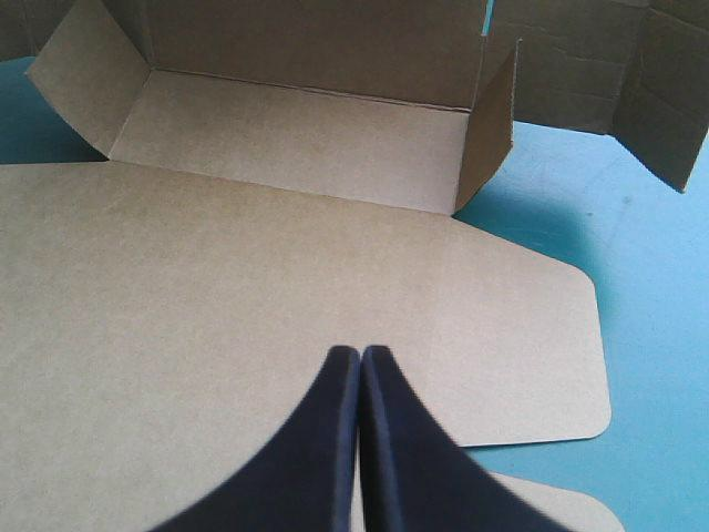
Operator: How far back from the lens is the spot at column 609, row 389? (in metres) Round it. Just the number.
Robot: 0.31
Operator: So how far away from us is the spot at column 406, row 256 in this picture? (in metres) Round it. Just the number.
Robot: 0.37
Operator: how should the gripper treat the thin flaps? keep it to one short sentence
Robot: bend them gently along their creases so they don't tear.
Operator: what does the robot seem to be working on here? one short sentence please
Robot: it seems to be folding or unfolding a cardboard box.
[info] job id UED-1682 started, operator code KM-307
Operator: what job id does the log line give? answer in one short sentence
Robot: the job id is UED-1682.
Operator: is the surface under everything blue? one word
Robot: yes
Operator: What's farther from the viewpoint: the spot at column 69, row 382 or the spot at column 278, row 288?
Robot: spot at column 278, row 288
